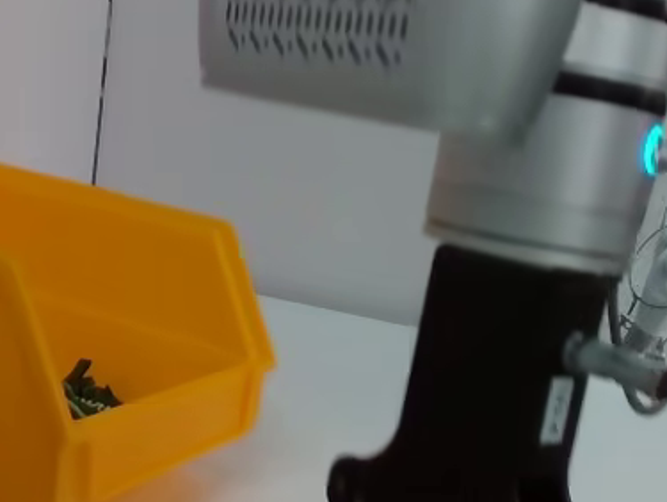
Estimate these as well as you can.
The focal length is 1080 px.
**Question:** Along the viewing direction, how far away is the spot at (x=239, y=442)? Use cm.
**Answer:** 55.7 cm.

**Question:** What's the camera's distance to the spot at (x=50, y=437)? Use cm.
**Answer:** 40.9 cm.

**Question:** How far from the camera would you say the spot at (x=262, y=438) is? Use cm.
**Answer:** 56.7 cm.

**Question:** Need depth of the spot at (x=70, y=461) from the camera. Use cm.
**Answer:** 40.8 cm.

